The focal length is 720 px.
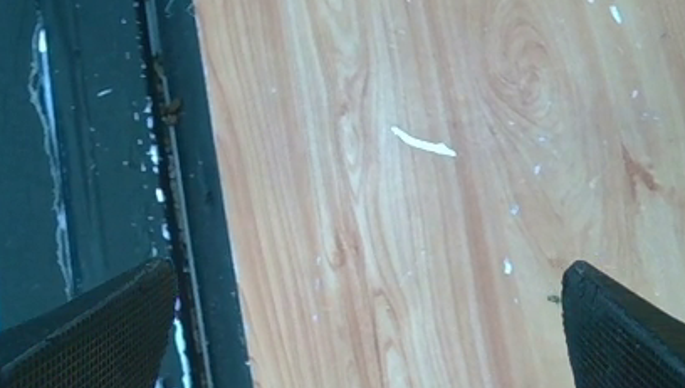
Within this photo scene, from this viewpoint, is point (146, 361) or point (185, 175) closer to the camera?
point (146, 361)

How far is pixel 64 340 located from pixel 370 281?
25.1 cm

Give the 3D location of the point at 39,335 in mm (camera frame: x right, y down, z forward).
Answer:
(-42, 20, 105)

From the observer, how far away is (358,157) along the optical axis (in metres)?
0.36

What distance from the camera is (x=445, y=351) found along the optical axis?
0.33 m

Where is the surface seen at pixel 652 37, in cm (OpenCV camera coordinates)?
(13.9, -7.0, 31.3)

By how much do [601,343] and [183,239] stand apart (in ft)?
1.00

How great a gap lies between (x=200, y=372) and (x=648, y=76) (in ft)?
0.87

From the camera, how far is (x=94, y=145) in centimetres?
41.6

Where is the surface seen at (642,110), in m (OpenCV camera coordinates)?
(0.134, -0.037, 0.312)

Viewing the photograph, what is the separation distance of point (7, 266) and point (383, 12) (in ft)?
0.84

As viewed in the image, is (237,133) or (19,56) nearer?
(237,133)

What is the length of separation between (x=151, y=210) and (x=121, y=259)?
0.03 m

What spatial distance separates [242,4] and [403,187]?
0.14 metres

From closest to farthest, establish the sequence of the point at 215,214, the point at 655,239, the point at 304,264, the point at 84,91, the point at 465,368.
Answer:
the point at 655,239 → the point at 465,368 → the point at 304,264 → the point at 215,214 → the point at 84,91

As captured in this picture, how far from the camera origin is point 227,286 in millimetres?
384

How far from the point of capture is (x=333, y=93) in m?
0.37

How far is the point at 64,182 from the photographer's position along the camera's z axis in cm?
41.9

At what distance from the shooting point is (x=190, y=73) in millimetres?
404

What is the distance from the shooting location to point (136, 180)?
40.4 centimetres

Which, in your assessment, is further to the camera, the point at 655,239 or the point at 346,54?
the point at 346,54

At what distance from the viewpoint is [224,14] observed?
396 millimetres

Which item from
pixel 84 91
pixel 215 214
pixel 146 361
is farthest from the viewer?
pixel 84 91
